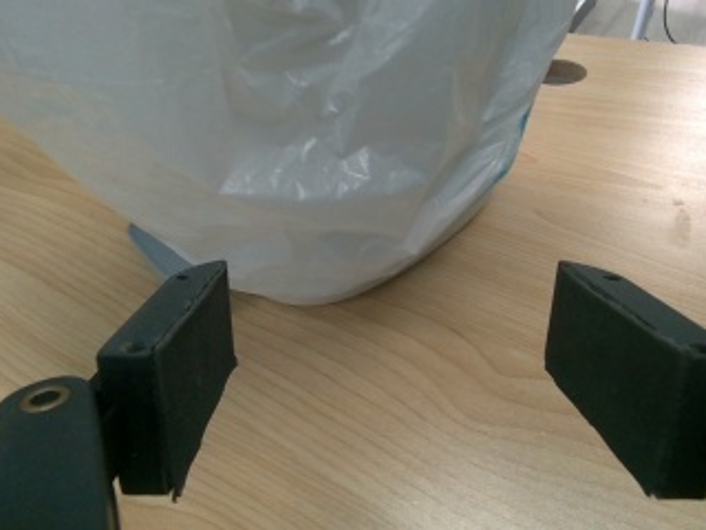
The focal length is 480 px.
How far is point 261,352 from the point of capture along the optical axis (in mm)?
222

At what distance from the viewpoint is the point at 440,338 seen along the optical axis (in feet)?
0.714

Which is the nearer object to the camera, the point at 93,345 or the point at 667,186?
the point at 93,345

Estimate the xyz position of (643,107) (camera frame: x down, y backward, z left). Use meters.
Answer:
(-0.112, -0.341, -0.206)

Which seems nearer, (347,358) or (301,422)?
(301,422)

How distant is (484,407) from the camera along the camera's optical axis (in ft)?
0.630

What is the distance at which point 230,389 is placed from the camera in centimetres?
20.9

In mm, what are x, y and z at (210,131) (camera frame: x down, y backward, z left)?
(-38, -136, 41)

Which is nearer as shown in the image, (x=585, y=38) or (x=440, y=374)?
(x=440, y=374)

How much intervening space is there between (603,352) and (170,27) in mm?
121

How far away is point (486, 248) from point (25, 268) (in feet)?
0.883

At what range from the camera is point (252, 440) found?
19.2 centimetres

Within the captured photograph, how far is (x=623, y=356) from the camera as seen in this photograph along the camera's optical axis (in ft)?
0.258

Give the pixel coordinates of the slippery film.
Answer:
[321, 166]

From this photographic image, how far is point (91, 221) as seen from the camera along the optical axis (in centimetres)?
31.0

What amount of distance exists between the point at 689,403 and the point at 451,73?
0.112 metres

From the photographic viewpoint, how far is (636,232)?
25.2 cm

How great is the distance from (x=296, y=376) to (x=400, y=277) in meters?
0.075
